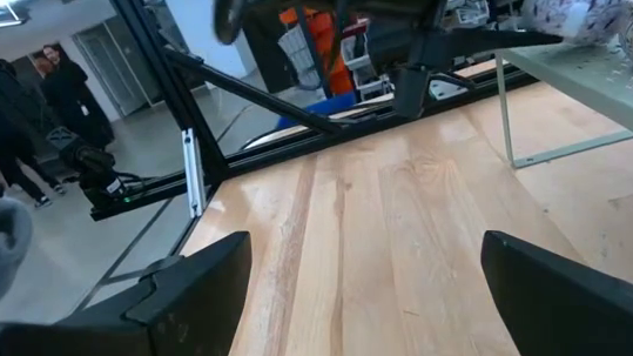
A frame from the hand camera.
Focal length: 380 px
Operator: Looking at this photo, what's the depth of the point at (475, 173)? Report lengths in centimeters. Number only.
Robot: 41.9
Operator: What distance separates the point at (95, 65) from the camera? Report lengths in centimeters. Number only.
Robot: 428.2
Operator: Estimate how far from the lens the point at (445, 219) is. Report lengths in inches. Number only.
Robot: 14.5
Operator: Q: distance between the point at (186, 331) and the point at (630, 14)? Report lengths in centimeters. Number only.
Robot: 25.1
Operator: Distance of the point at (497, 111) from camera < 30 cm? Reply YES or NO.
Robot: NO
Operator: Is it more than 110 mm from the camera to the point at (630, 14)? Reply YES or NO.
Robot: YES
